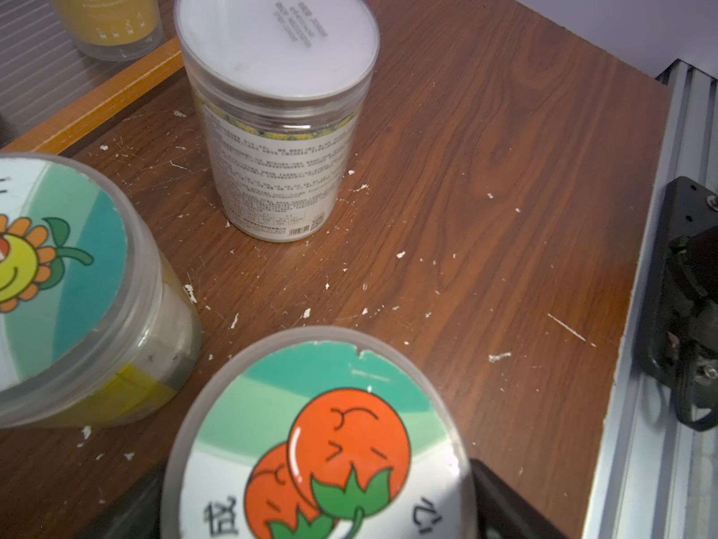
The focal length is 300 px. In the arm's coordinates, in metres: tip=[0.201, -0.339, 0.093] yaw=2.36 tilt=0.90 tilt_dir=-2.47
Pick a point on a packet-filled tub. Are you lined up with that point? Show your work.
Packet-filled tub: at (41, 320)
Going straight down, the gripper lands at: (316, 463)
Offset right in the picture ≈ -0.081 m
Offset up in the picture ≈ 0.035 m
Picture right, in the arm's axes = (cos(yaw), sin(yaw)) = (cos(2.36), sin(2.36)) = (-0.710, 0.704)
Picture up, in the arm's axes = (-sin(yaw), cos(yaw)) = (-0.704, -0.710)
Move = offset right · picture right + offset up · picture up = -0.081 · (-0.710, 0.704) + 0.035 · (-0.704, -0.710) = (0.033, -0.082) m
Goal = tip + move = (0.201, -0.339) + (0.033, -0.082) = (0.234, -0.421) m
Distance to move = √(0.033² + (-0.082)²) = 0.088 m
Lined up (within 0.02 m)? 0.088 ≥ 0.02, so no
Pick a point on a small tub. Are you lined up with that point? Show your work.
Small tub: at (281, 60)
Going straight down, the gripper lands at: (316, 463)
Offset right in the picture ≈ -0.018 m
Offset up in the picture ≈ 0.136 m
Picture right, in the arm's axes = (cos(yaw), sin(yaw)) = (cos(2.36), sin(2.36)) = (-0.710, 0.704)
Picture up, in the arm's axes = (-sin(yaw), cos(yaw)) = (-0.704, -0.710)
Move = offset right · picture right + offset up · picture up = -0.018 · (-0.710, 0.704) + 0.136 · (-0.704, -0.710) = (-0.083, -0.109) m
Goal = tip + move = (0.201, -0.339) + (-0.083, -0.109) = (0.118, -0.448) m
Distance to move = √((-0.083)² + (-0.109)²) = 0.137 m
Lined up (within 0.02 m)? 0.137 ≥ 0.02, so no
